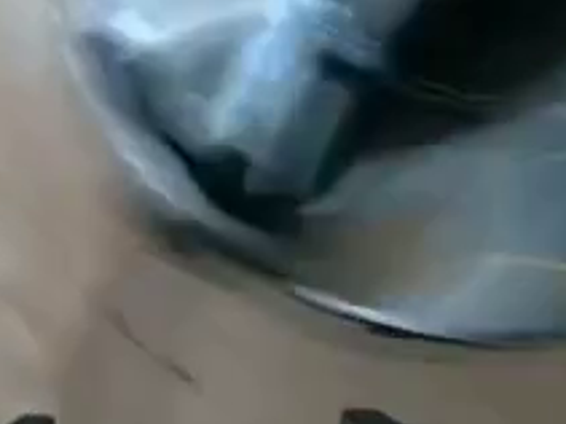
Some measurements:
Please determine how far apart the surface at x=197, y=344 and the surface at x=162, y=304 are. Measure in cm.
1.1 cm
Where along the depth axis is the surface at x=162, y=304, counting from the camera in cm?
15.4 cm
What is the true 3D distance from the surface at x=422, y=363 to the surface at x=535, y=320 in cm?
1.7 cm
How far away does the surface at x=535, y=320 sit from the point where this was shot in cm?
13.8 cm
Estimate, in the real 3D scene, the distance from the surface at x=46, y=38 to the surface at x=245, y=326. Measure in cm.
8.5 cm
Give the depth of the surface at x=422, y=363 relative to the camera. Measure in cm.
14.0 cm
